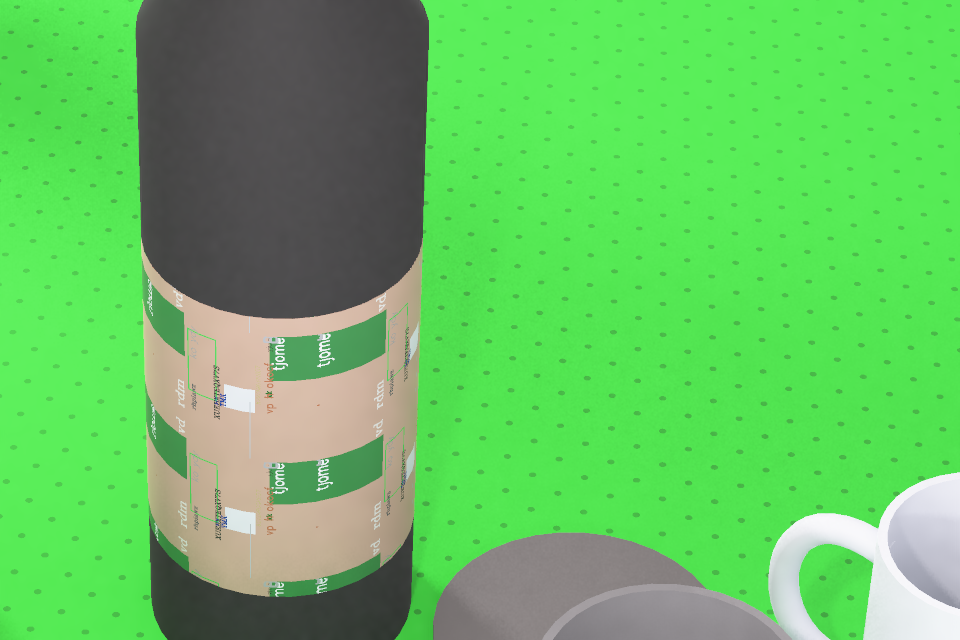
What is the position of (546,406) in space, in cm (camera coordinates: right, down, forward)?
(2.4, 3.1, 134.1)

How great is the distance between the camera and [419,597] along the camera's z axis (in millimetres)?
1260

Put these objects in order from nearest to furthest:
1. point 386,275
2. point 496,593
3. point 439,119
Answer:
point 386,275, point 496,593, point 439,119

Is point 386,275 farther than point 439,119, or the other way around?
point 439,119

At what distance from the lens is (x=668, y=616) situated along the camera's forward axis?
3.704 ft

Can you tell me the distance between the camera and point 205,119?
3.568 ft

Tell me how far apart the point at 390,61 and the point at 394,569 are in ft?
0.672

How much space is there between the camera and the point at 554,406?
4.399 ft

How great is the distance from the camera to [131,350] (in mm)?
1357

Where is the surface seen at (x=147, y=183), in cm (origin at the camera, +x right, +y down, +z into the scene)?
(-10.1, -4.1, 112.8)

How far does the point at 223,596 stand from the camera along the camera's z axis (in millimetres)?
1204

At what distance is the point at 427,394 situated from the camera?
4.408 feet

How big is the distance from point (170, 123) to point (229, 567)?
6.62 inches

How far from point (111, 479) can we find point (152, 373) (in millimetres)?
135

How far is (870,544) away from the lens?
3.836ft

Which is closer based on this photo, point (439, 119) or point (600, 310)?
point (600, 310)

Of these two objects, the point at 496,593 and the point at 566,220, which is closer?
the point at 496,593

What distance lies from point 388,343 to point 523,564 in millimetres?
144

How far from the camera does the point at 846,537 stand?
3.844 feet

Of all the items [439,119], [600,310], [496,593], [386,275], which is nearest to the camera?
[386,275]

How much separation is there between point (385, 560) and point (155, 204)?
0.517 feet

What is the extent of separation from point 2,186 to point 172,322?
304 millimetres

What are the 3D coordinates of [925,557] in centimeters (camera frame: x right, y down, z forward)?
(14.3, 7.6, 119.1)
